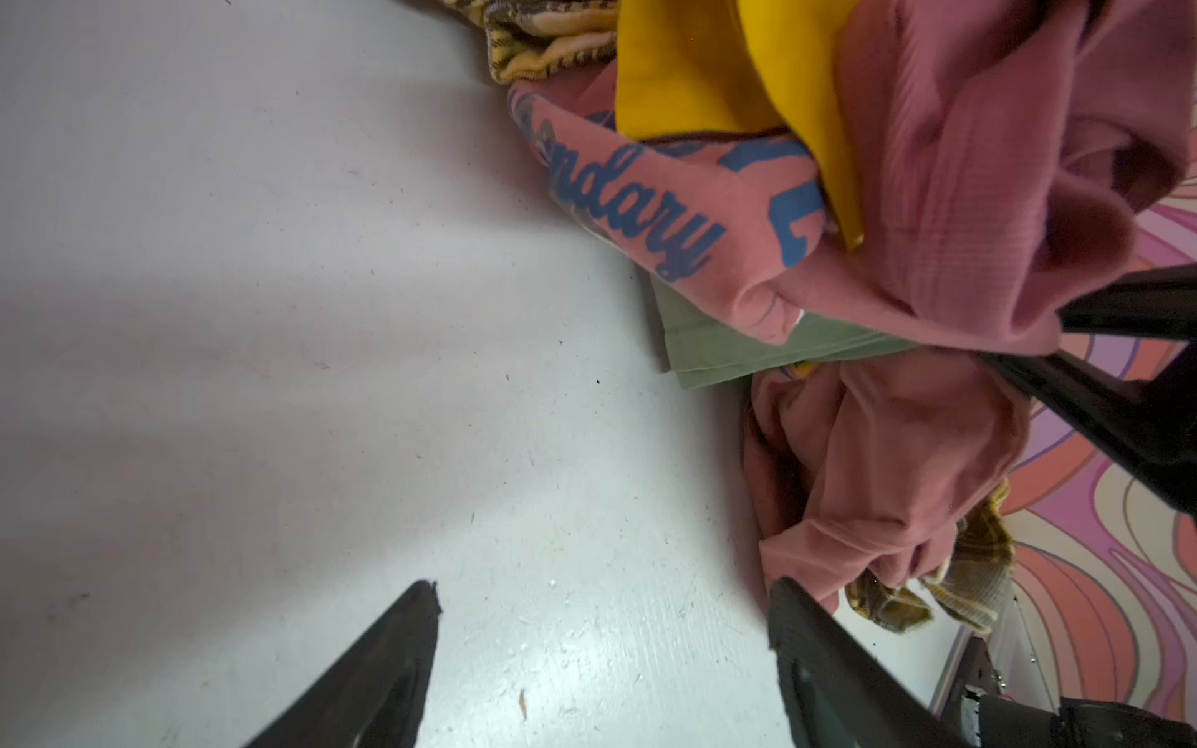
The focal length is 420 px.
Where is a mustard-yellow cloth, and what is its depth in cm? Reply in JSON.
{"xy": [733, 91], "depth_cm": 12.7}
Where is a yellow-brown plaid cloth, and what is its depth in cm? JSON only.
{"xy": [966, 590], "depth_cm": 19.6}
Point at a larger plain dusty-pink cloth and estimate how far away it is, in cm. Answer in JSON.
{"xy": [1016, 107], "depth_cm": 9.9}
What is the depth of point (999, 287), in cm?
10.4
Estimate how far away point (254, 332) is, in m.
0.14
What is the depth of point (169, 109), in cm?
14.2
